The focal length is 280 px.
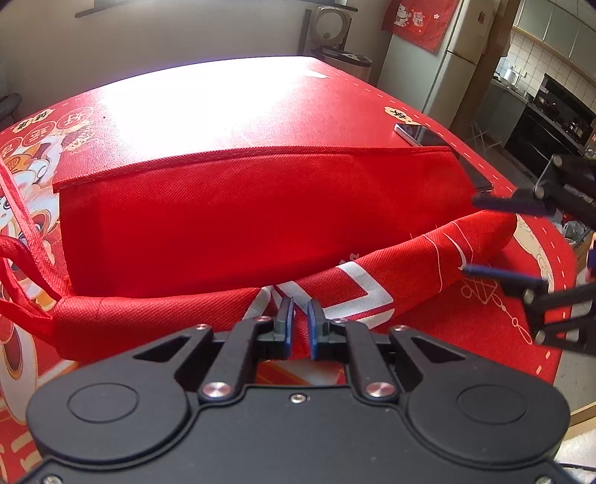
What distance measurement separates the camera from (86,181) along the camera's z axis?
5.26 inches

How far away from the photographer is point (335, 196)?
0.20 m

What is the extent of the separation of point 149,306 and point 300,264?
0.326ft

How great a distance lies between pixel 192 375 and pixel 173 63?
4.793 feet

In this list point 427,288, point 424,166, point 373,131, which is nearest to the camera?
point 427,288

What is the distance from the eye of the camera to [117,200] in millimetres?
140

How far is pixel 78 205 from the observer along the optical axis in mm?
129

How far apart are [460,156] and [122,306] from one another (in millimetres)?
488

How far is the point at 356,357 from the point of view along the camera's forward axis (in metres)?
0.08

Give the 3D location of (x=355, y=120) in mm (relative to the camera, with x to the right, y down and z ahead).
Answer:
(87, -195, 401)

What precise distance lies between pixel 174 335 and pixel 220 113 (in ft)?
1.11

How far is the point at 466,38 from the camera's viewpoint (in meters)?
1.16

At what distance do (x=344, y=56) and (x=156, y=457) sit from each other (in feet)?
5.31

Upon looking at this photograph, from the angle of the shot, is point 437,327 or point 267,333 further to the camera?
point 437,327

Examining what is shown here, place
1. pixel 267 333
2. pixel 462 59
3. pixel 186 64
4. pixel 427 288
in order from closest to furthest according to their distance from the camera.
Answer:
pixel 267 333
pixel 427 288
pixel 186 64
pixel 462 59

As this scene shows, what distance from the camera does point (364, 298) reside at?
170 mm

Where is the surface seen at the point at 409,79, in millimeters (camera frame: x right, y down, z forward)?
(731, -1112, 1527)

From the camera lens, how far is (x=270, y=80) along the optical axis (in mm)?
468

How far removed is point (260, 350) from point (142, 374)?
48mm

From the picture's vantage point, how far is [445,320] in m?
0.20

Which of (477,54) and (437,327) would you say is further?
(477,54)

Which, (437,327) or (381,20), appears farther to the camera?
(381,20)

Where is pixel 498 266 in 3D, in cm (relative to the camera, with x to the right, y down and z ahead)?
(22.1, 2.4, 25.4)
